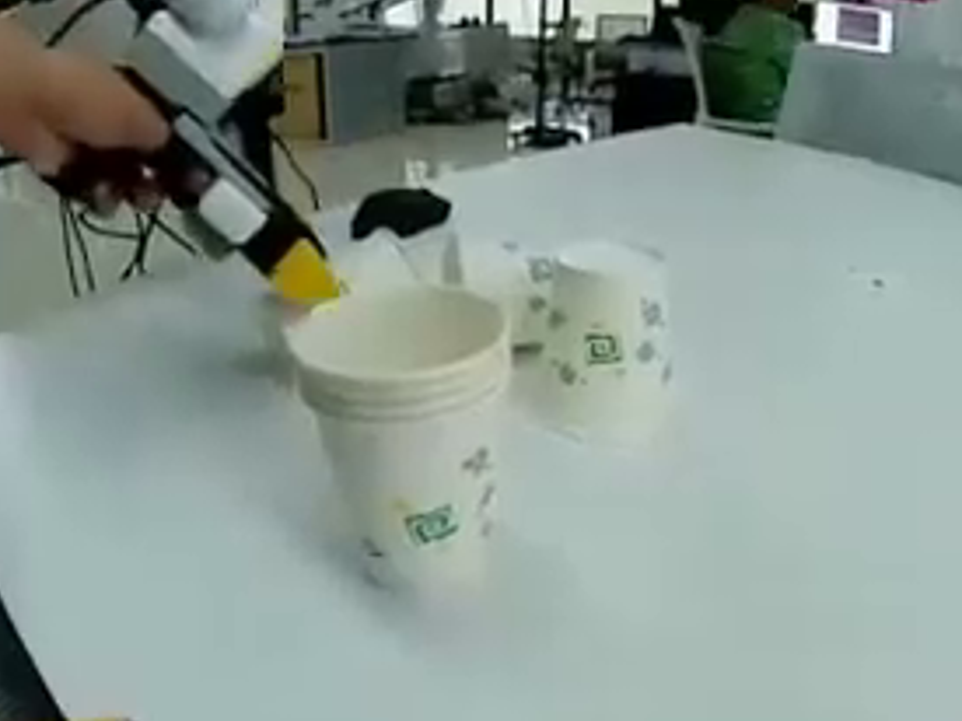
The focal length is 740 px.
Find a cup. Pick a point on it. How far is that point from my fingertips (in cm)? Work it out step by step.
Where the fingertips would meet: at (599, 689), depth ≈ 12.8 cm
Cup: at (439, 341), depth ≈ 26.3 cm
Forward = object depth - fingertip depth = 26.3 - 12.8 = 13.5 cm
Right of the fingertips ≈ -4.7 cm
Down from the fingertips ≈ -7.2 cm
Total distance = √(forward² + right² + down²) = √(13.5² + (-4.7)² + (-7.2)²) = 16.0 cm
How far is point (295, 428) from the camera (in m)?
0.366
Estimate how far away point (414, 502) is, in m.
0.244
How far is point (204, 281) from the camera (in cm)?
55.6
